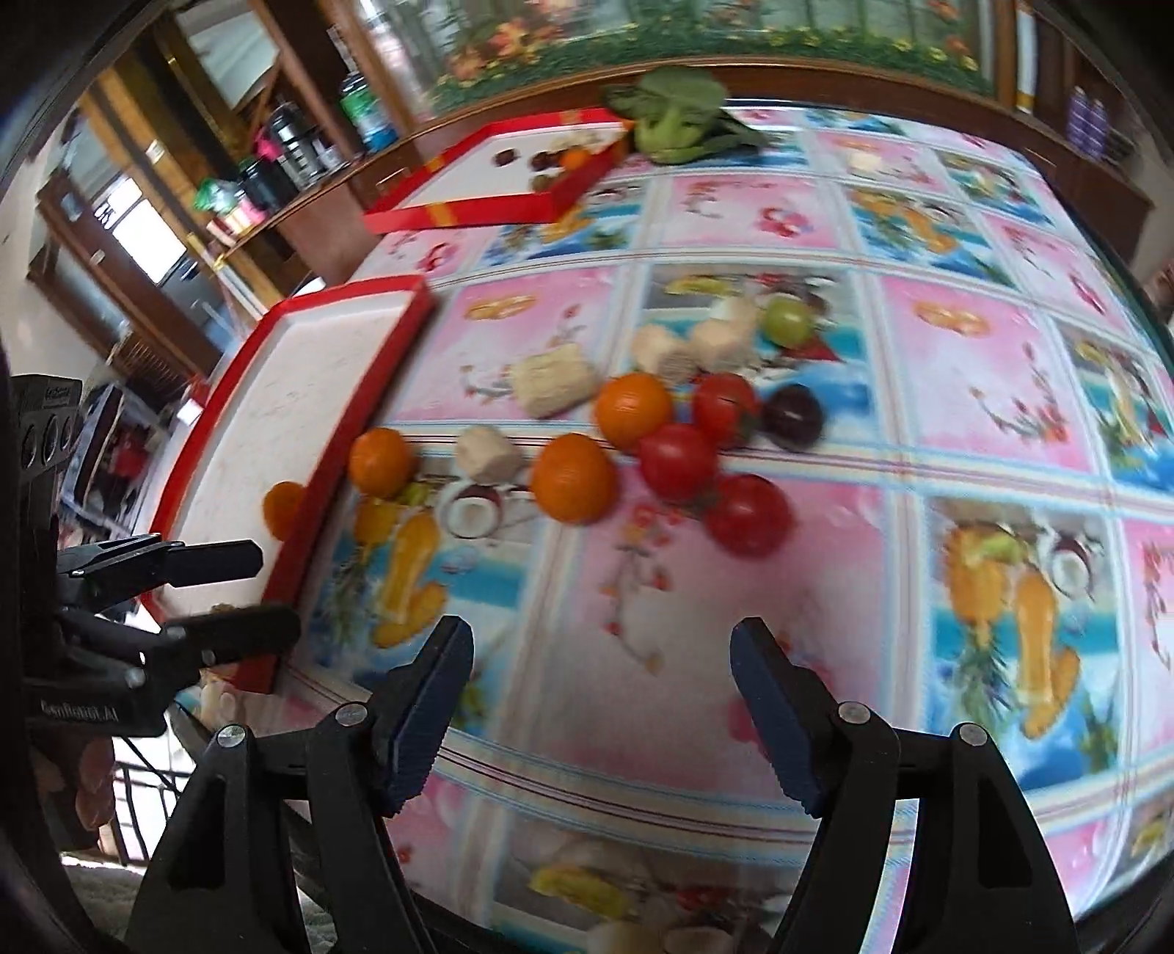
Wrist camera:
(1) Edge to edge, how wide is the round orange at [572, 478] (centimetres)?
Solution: Roughly 3.6 centimetres.
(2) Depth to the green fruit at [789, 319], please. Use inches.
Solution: 7.4 inches from the camera.
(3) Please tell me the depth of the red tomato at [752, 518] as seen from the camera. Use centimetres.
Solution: It's roughly 14.7 centimetres from the lens.
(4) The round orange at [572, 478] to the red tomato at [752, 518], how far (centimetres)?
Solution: I'd say 6.7 centimetres.
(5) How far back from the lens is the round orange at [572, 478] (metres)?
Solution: The round orange at [572, 478] sits about 0.169 metres away.
